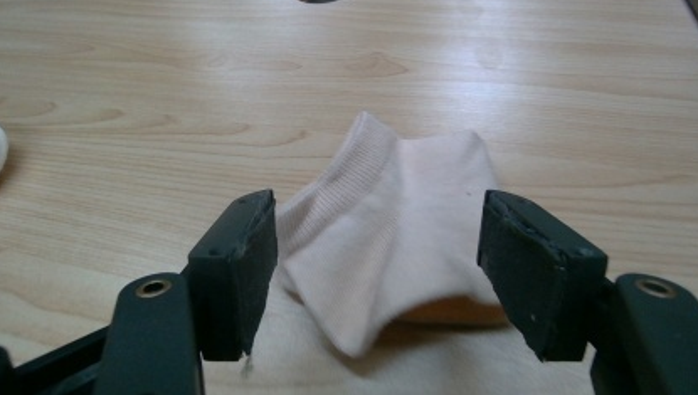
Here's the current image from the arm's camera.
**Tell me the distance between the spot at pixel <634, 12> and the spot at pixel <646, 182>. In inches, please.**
6.0

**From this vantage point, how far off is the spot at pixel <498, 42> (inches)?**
9.2

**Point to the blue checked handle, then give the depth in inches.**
no blue checked handle in view

